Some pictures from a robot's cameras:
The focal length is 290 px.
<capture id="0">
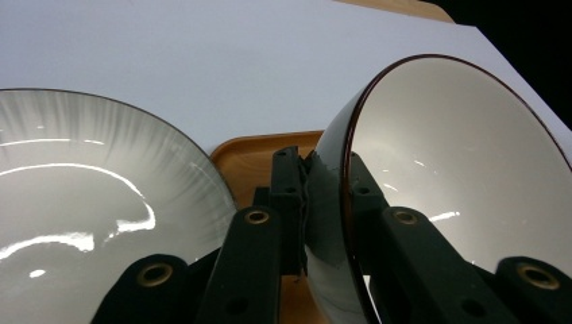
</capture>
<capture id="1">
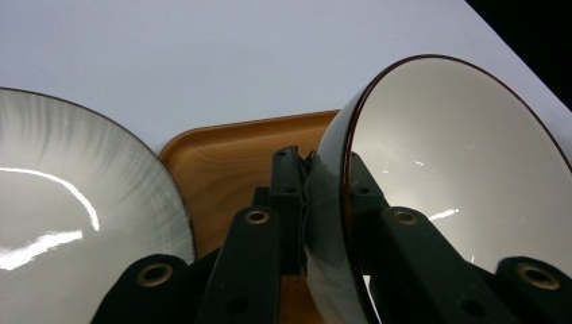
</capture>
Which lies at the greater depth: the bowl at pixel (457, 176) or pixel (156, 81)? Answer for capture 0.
Pixel (156, 81) is the farther one.
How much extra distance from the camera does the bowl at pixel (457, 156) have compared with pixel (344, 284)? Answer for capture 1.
I'd say 0.095 m.
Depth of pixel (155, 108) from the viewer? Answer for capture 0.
Maybe 0.211 m.
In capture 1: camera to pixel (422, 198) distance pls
It's about 0.178 m away.
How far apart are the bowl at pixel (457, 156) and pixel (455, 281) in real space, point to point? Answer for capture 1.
My estimate is 0.139 m.
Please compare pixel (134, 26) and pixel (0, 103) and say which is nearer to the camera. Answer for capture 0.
Pixel (0, 103) is nearer the lens.
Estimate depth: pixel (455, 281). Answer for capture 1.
Pixel (455, 281) sits about 0.052 m away.
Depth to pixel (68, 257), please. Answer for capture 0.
I'd say 0.144 m.
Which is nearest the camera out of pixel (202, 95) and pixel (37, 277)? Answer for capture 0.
Pixel (37, 277) is nearer.
